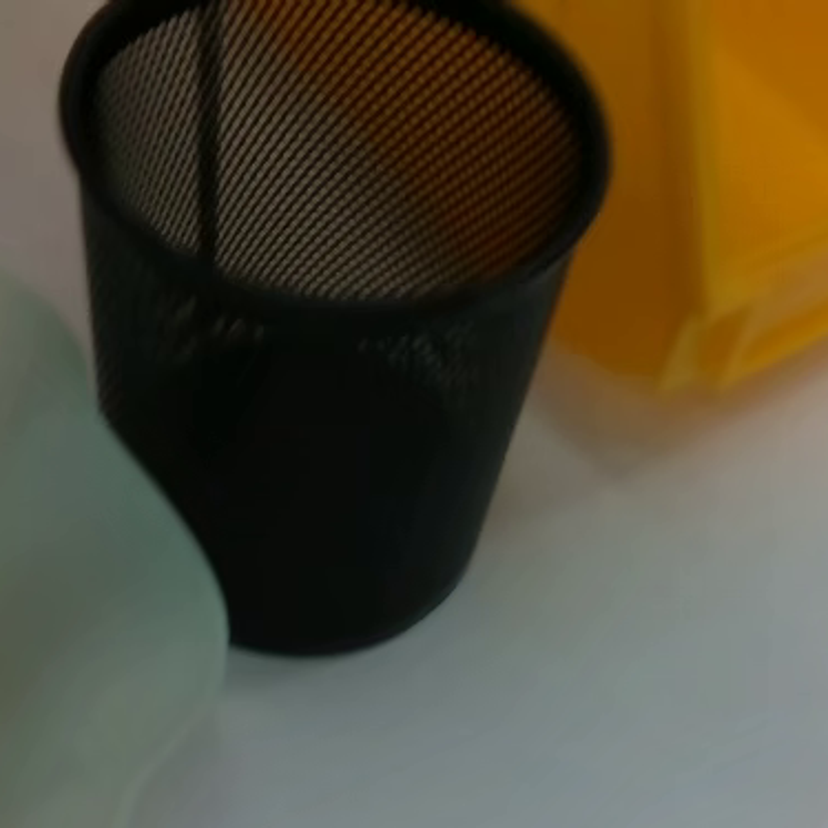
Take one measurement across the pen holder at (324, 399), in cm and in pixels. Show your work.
True size ~ 7.5 cm
Edge pixels: (91, 328), (547, 328)
Size in the image = 547 - 91 = 456 px
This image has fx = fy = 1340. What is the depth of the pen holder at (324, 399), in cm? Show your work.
Depth = focal length * true size / size in the image = 1340 * 7.5 / 456 = 22.0 cm
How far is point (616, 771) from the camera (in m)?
0.264
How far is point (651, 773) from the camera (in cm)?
26.5
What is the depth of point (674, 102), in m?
0.236
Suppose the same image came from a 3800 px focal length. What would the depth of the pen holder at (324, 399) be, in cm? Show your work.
Depth = focal length * true size / size in the image = 3800 * 7.5 / 456 = 62.5 cm
